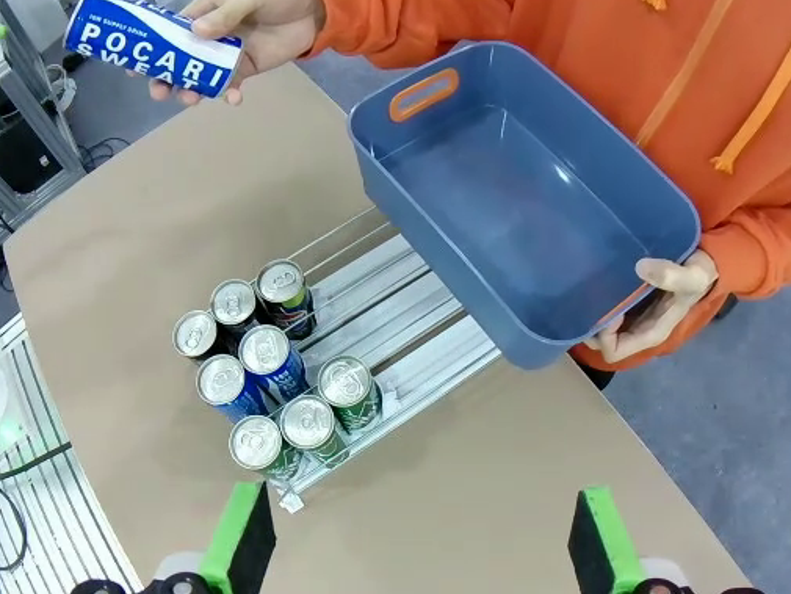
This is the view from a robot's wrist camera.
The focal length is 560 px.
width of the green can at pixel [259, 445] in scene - 4.9 centimeters
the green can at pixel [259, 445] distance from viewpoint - 51.0 centimeters
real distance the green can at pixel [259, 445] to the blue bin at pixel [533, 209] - 34.4 centimeters
